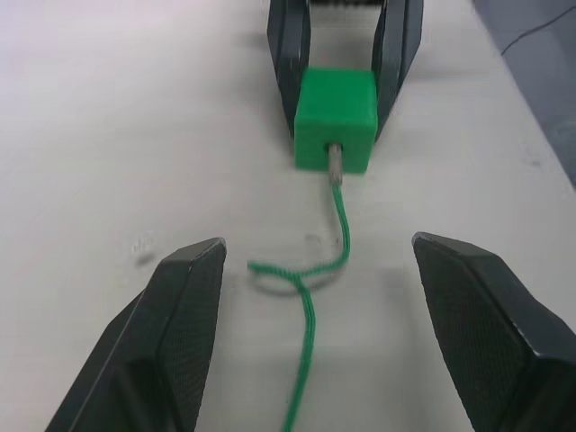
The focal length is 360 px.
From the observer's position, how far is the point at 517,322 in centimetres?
5.9

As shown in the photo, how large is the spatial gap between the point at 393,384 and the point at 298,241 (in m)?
0.05

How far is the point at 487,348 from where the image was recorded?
0.208 feet

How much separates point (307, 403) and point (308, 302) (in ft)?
0.09

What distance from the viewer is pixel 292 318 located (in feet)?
0.34

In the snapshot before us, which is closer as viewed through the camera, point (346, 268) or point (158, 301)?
point (158, 301)

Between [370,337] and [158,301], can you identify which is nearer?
[158,301]

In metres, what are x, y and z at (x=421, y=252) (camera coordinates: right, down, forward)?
(0.035, 0.010, 0.093)

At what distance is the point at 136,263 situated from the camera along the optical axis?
115 millimetres

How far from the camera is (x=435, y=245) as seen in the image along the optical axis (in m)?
0.09

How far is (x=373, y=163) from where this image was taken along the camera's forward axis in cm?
13.5

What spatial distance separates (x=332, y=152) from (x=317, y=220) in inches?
0.97

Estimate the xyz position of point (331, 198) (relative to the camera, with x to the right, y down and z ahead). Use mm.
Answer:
(15, -6, 126)

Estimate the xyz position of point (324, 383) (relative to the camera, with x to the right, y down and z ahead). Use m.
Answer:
(0.010, 0.044, 0.093)

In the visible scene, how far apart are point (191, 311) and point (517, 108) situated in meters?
0.16

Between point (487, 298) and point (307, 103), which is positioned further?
point (307, 103)

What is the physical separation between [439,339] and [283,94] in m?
0.10

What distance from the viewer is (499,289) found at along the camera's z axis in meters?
0.07

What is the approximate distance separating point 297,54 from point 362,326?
0.10 meters

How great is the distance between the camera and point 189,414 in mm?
67

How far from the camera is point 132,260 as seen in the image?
116 millimetres
